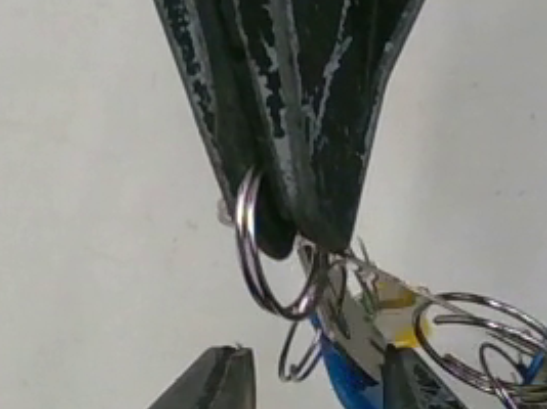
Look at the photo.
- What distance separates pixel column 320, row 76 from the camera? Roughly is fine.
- Roughly 5 inches.
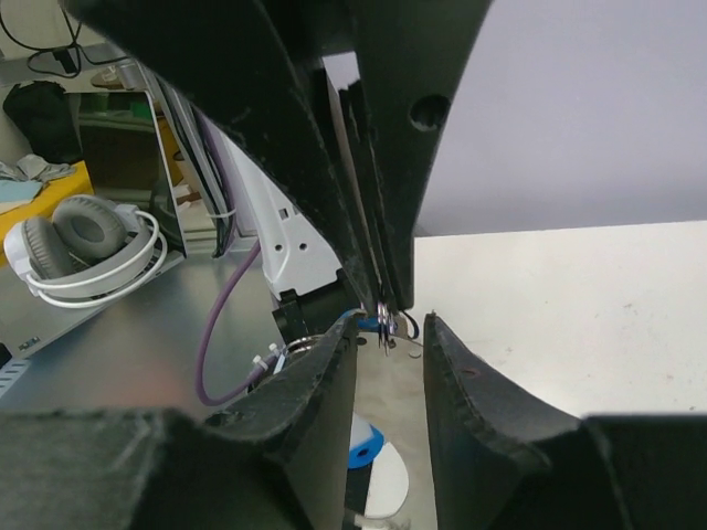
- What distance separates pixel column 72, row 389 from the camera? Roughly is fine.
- Roughly 23 inches.
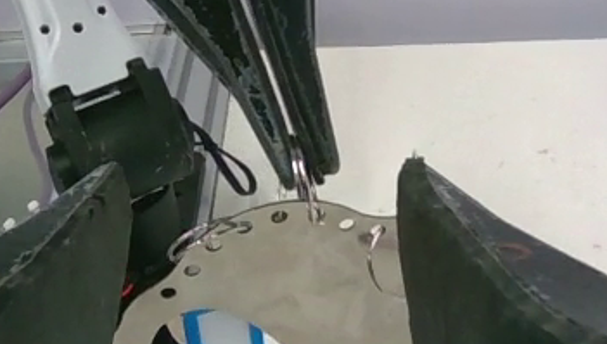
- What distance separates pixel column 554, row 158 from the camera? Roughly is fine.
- Roughly 23 inches.
